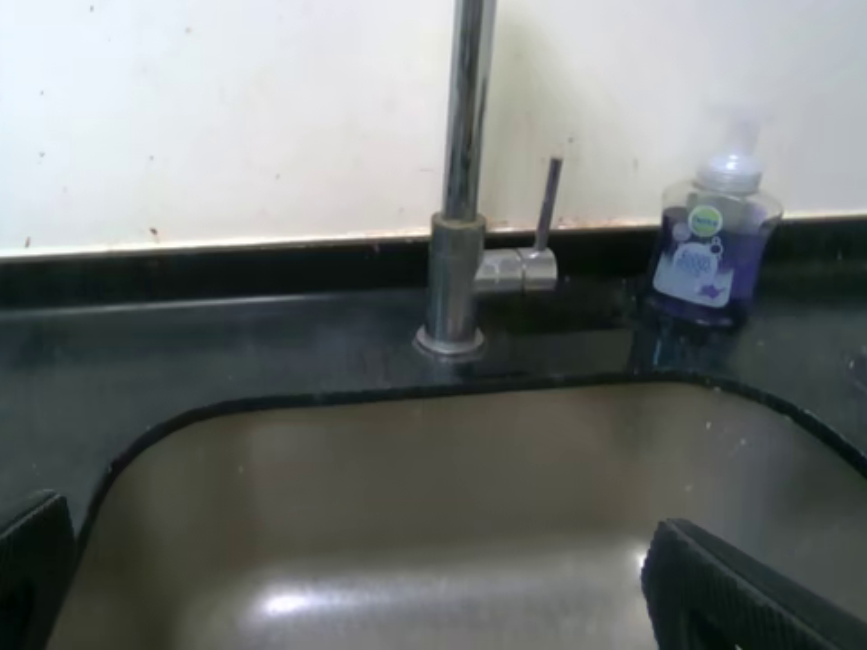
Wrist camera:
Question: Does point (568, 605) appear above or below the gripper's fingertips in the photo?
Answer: Below

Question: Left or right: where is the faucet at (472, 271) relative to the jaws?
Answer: Right

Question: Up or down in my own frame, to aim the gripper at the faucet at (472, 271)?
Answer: Down

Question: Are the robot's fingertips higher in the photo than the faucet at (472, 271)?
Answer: No

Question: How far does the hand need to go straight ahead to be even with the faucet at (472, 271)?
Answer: 12.4 inches

